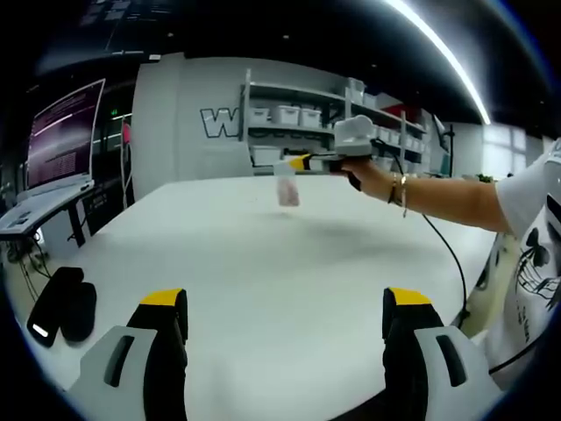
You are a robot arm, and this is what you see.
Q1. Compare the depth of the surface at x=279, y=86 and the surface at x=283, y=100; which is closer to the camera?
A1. The surface at x=279, y=86.

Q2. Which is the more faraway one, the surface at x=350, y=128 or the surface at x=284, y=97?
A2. The surface at x=284, y=97.

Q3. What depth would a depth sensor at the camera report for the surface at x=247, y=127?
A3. 2.06 metres.

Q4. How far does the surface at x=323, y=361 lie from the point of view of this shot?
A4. 0.12 metres.

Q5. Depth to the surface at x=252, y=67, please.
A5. 2.34 metres.

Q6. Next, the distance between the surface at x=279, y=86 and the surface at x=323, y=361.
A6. 2.59 metres.

